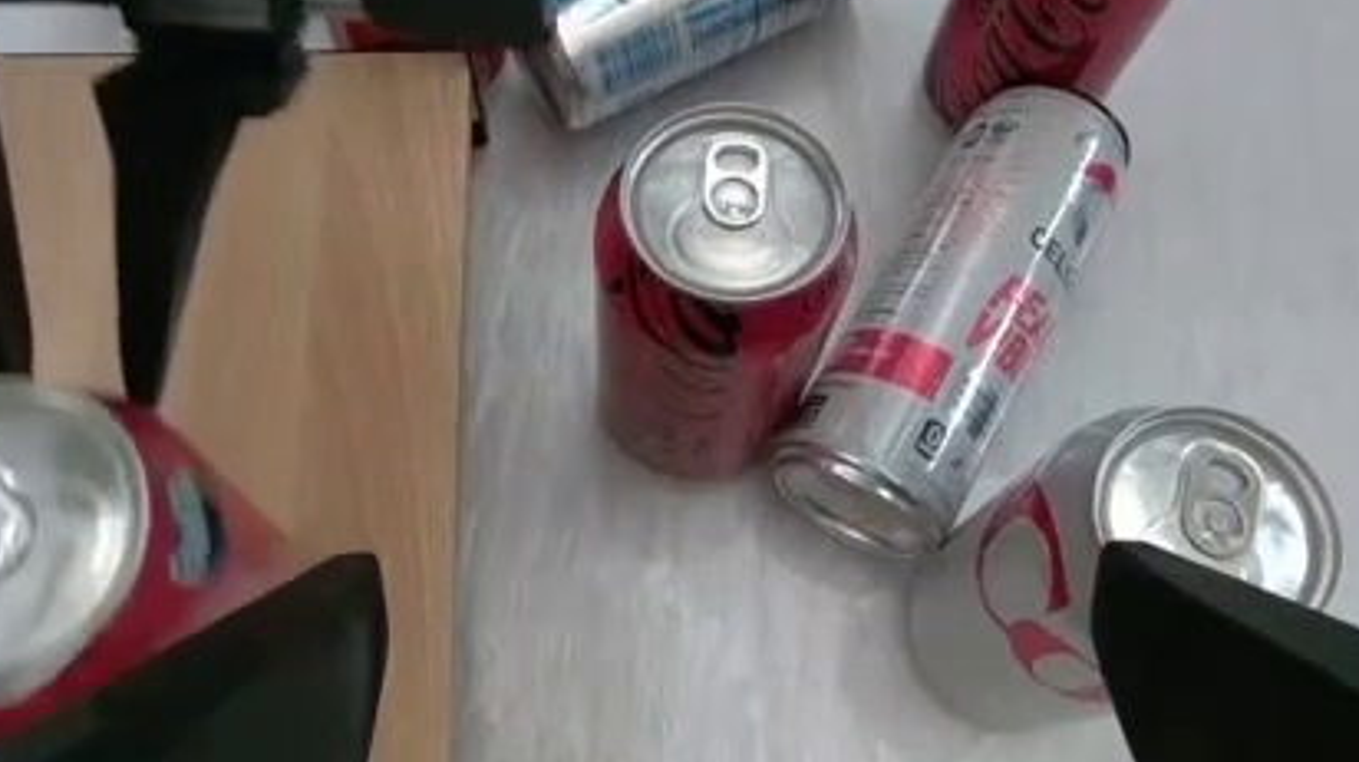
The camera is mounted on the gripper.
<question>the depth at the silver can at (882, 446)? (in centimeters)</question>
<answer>Approximately 30.5 cm.</answer>
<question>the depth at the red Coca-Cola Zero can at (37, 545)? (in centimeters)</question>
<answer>Approximately 16.5 cm.</answer>
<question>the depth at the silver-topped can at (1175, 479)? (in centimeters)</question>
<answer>Approximately 23.0 cm.</answer>
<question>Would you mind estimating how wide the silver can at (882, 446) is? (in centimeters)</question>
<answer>5.3 cm</answer>
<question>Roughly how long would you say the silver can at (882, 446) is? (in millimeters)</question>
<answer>It comes to about 162 mm.</answer>
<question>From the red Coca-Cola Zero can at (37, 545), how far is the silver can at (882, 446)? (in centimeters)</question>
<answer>roughly 21.4 cm</answer>
